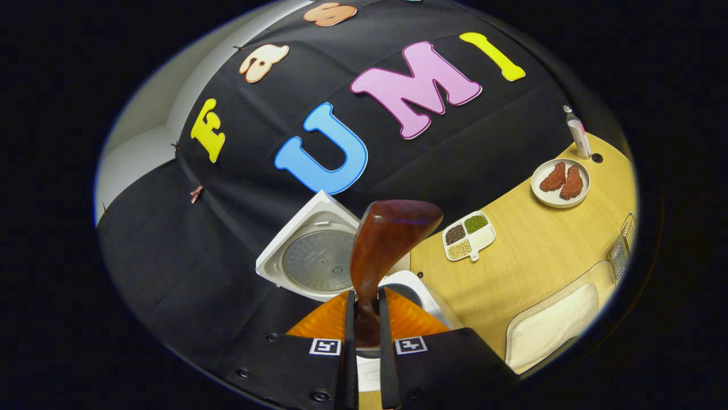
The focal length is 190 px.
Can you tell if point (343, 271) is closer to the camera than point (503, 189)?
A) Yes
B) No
A)
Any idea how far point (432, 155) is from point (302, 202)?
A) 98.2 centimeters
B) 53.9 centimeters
B)
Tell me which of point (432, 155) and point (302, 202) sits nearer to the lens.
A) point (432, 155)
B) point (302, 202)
A)
